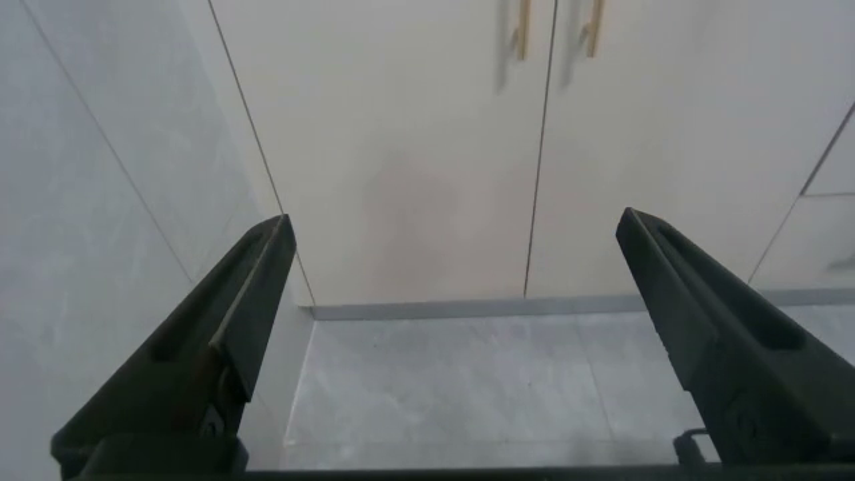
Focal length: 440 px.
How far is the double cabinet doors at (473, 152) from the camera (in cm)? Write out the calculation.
Actual span ≈ 77.0 cm
Opposite edges: (263, 152), (820, 152)
Apparent span = 820 − 263 = 557 px
Depth = focal length × actual span / apparent span = 440 × 77.0 / 557 = 60.8 cm
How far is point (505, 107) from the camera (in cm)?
55.7
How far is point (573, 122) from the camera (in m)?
0.57
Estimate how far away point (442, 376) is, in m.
0.80
